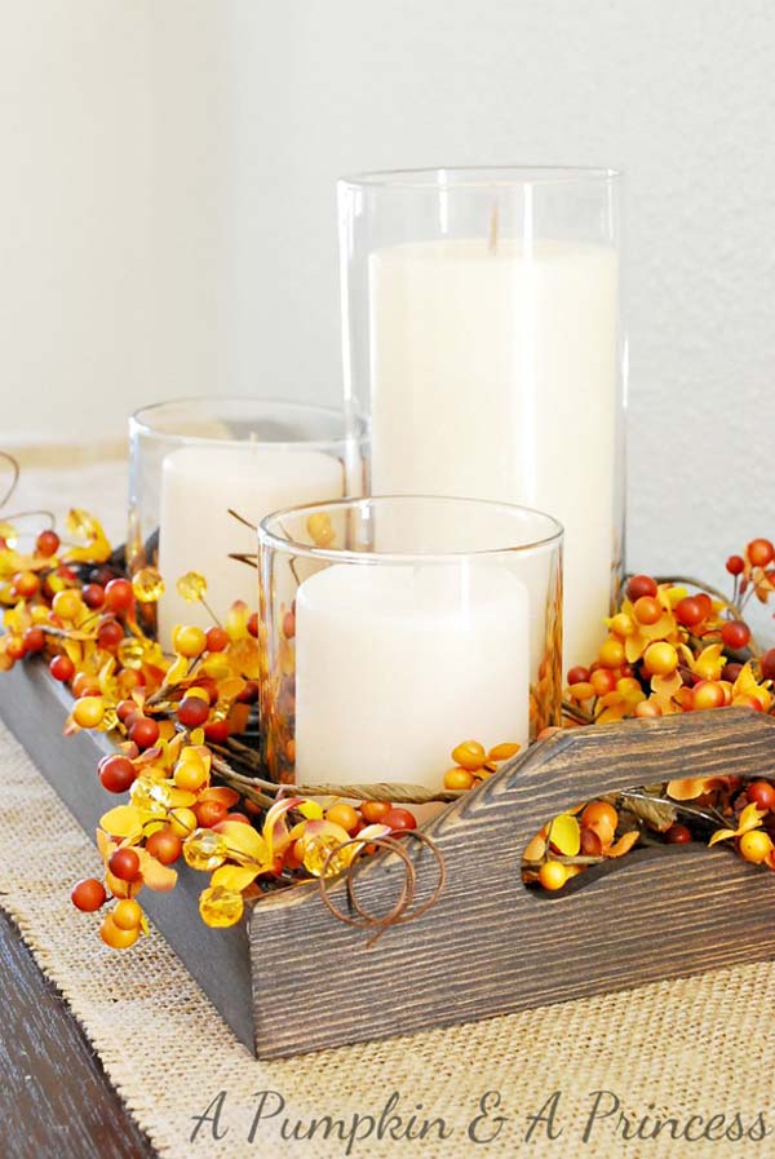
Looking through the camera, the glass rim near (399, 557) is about 0.75 metres away.
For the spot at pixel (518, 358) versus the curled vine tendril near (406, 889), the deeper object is the spot at pixel (518, 358).
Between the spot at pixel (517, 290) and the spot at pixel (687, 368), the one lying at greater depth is the spot at pixel (687, 368).
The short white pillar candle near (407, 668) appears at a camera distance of 0.76 metres.
